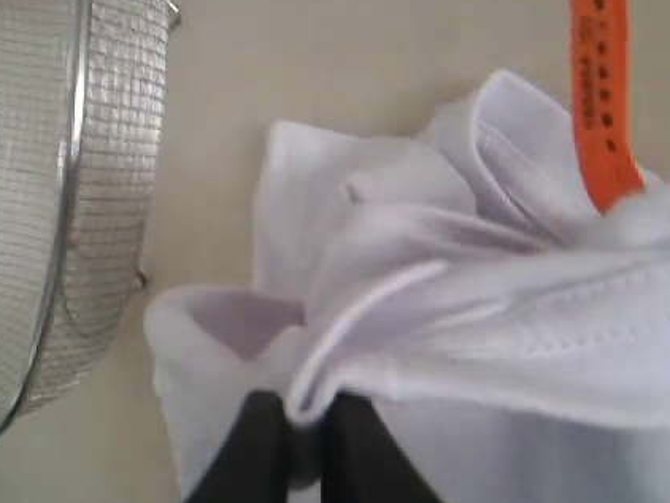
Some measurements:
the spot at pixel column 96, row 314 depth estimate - 37.6 centimeters.
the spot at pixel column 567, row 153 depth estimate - 20.1 centimeters.
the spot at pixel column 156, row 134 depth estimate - 38.0 centimeters.
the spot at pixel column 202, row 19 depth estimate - 36.2 centimeters.
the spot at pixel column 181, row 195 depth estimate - 36.8 centimeters.
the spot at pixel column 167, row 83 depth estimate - 38.6 centimeters.
